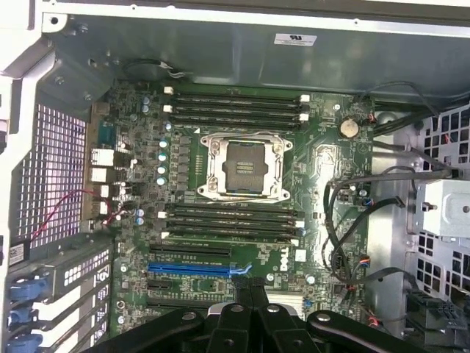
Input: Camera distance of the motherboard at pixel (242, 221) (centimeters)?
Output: 32.5 cm
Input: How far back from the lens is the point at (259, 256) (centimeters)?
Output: 32.6 cm
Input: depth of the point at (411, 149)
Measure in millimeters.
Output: 340 mm
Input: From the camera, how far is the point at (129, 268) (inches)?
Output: 12.9 in
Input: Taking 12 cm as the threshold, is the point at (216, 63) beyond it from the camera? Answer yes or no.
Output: yes
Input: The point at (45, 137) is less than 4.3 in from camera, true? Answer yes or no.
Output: no
